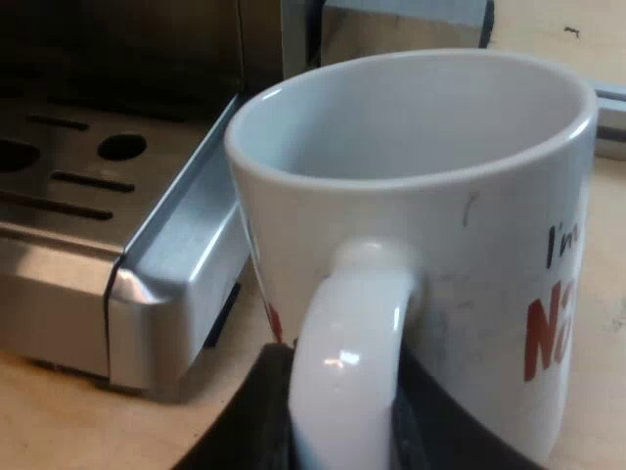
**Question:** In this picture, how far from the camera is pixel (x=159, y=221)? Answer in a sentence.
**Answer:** In camera coordinates, pixel (x=159, y=221) has a depth of 0.212 m.

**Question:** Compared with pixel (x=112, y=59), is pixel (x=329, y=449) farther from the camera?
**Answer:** no

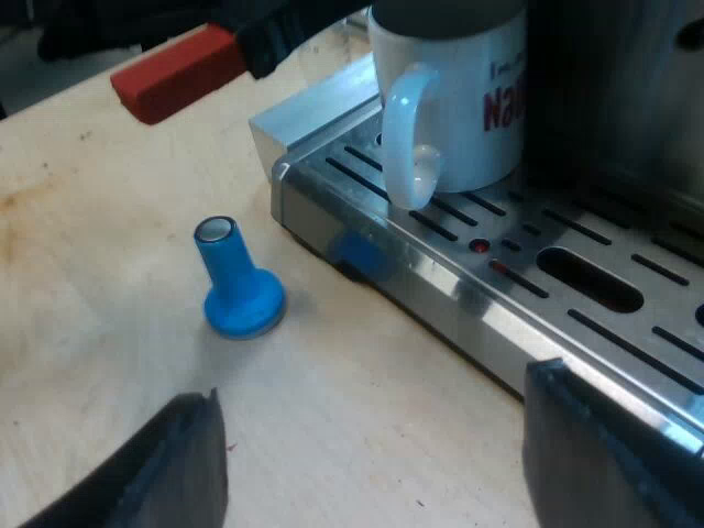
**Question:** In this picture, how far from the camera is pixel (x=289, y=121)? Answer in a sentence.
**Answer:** In camera coordinates, pixel (x=289, y=121) has a depth of 0.474 m.

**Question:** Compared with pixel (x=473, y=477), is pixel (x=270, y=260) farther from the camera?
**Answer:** yes

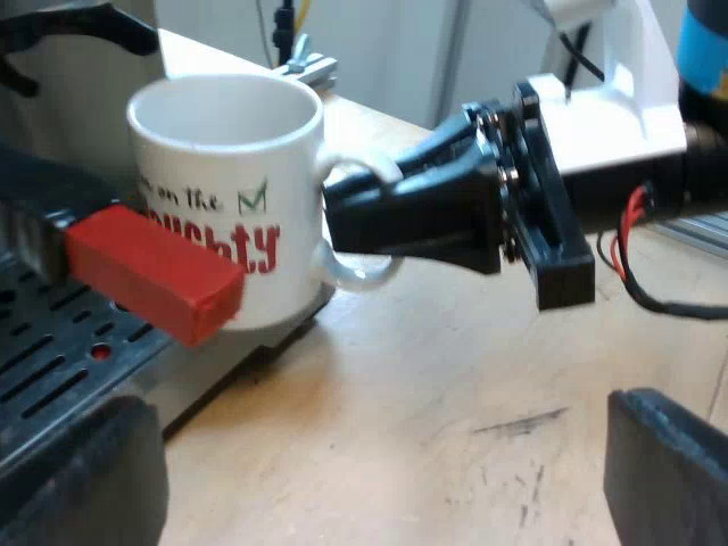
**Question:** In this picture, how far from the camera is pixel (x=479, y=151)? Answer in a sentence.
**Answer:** In camera coordinates, pixel (x=479, y=151) has a depth of 0.274 m.

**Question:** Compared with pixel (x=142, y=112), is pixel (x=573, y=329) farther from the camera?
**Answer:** yes

